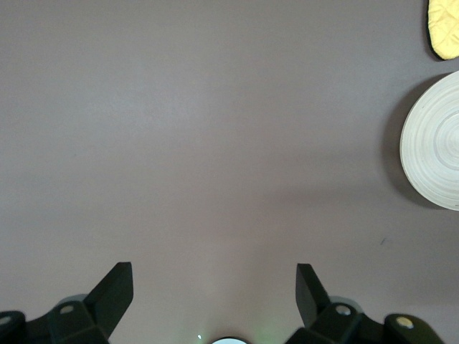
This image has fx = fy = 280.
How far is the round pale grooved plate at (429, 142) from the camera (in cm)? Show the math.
Actual size: about 23.2 cm
Opposite edges: (429, 89), (429, 199)
Apparent size = 199 - 89 = 110 px
Distance = focal length * actual size / apparent size = 280 * 23.2 / 110 = 59.1 cm
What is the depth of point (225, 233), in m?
0.669
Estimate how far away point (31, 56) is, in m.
0.612
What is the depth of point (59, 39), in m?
0.604
